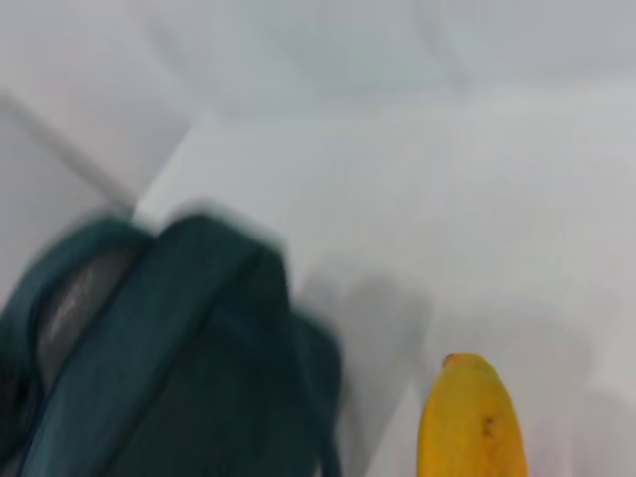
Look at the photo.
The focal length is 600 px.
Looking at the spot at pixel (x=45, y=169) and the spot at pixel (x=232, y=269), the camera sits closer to the spot at pixel (x=232, y=269).
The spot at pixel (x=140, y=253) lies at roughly 34 centimetres from the camera.
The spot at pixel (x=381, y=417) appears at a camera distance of 42 centimetres.
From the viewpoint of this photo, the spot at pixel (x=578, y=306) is 37 centimetres away.
